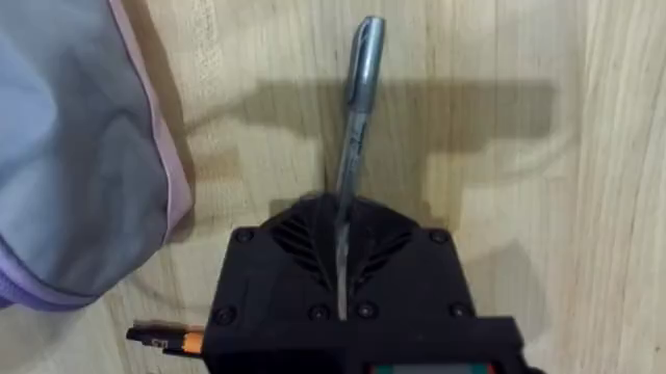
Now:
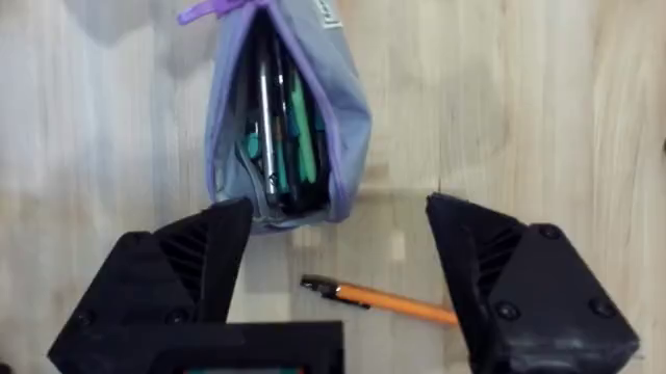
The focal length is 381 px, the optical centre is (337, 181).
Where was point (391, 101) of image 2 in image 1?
[227, 36]
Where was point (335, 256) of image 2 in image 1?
[178, 291]
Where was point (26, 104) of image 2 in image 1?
out of view
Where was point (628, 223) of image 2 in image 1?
[634, 210]
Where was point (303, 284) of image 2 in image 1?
[130, 338]
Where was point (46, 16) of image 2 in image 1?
out of view
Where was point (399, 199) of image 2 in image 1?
[263, 202]
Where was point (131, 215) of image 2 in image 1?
out of view
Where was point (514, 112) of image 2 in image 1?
[447, 39]
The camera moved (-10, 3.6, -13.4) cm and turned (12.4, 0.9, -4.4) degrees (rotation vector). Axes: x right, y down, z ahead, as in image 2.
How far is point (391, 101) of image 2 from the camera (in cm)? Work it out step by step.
In image 1: (227, 36)
Lens distortion: small
With the camera's turn undone = (227, 36) rotated by (-12.4, -0.9, 4.4) degrees = (235, 116)
Shift in x = 235 − 391 = -156 px
Pixels from centre = 235 − 337 = -102 px
Depth = (focal length × move right − pixels from centre × move ahead) ÷ shift = (381 × (-10) − (-102) × (-13.4)) ÷ (-156) = (-3810 − 1366.8) ÷ (-156) = -5176.8 ÷ (-156) = 33.2 cm
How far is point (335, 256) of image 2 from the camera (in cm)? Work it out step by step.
In image 1: (178, 291)
Lens distortion: small
With the camera's turn undone = (178, 291) rotated by (-12.4, -0.9, 4.4) degrees = (144, 374)
Shift in x = 144 − 335 = -191 px
Pixels from centre = 144 − 337 = -193 px
Depth = (focal length × move right − pixels from centre × move ahead) ÷ shift = (381 × (-10) − (-193) × (-13.4)) ÷ (-191) = (-3810 − 2586.2) ÷ (-191) = -6396.2 ÷ (-191) = 33.5 cm
